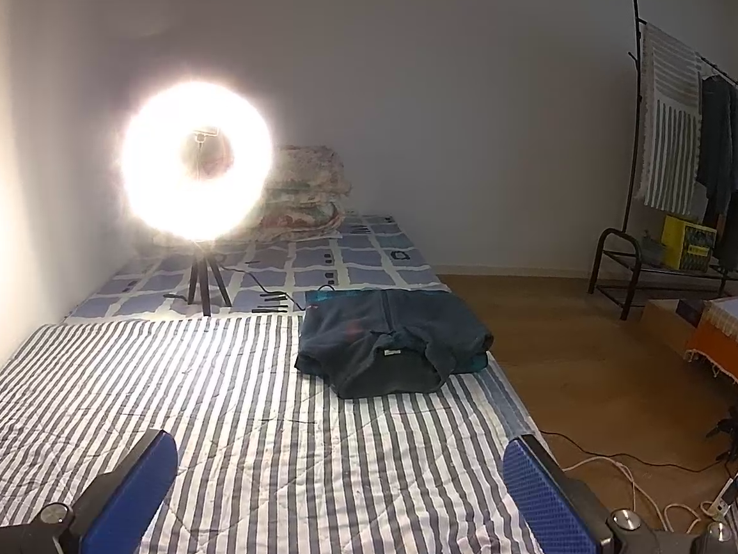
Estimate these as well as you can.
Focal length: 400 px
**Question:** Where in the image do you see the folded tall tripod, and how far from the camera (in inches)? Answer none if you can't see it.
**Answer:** none

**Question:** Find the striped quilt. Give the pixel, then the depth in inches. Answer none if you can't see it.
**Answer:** (269, 448), 20 in

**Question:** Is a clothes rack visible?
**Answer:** yes

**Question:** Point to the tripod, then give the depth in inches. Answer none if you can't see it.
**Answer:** (198, 160), 32 in

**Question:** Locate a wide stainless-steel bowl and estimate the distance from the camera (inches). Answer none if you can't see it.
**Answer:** none

